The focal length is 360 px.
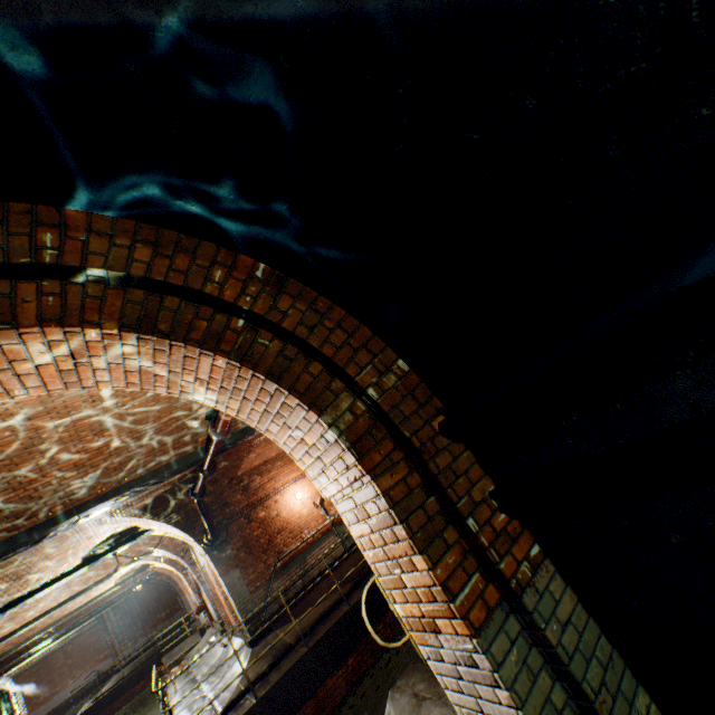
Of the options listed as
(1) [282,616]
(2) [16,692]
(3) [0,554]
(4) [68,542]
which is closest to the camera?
(3) [0,554]

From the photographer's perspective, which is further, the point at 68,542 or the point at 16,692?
the point at 16,692

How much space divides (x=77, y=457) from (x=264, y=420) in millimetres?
3862

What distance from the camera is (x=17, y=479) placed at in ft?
14.3

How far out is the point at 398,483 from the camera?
2.18m

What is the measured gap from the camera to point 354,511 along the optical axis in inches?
94.9

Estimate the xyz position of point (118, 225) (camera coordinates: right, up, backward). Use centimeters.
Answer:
(-138, 77, -207)

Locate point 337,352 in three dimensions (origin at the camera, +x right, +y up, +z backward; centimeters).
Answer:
(-13, 3, -229)

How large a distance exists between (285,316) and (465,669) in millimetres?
2316

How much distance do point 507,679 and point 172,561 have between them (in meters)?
19.8

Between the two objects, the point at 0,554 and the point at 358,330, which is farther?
the point at 0,554

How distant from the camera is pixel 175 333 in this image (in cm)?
205

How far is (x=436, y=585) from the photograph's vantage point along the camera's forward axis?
1995 mm

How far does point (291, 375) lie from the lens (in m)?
2.22

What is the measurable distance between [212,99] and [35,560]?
9999mm

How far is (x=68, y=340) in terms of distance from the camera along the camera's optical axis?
191cm

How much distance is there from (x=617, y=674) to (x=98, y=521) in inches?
369

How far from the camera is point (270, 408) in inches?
94.0

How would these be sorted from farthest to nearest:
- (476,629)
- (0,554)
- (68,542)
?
(68,542) > (0,554) > (476,629)

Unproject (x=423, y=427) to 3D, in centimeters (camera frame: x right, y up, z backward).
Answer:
(42, -45, -229)

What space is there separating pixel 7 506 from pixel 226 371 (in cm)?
468

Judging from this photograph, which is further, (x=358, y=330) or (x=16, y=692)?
(x=16, y=692)

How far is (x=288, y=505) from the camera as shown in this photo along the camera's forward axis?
11422 millimetres
